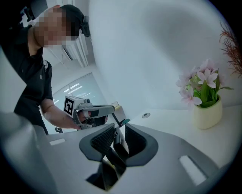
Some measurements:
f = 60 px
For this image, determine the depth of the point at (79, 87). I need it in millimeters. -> Around 1894 millimeters.
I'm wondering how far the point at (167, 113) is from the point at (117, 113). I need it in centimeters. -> It comes to 165.9 centimeters.
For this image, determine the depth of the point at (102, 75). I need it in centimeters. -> It's about 186.6 centimeters away.
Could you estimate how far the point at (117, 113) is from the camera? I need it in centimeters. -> It's 181.9 centimeters away.
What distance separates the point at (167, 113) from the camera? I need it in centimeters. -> Roughly 27.7 centimeters.
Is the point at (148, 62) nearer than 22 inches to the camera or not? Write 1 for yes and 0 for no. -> 1
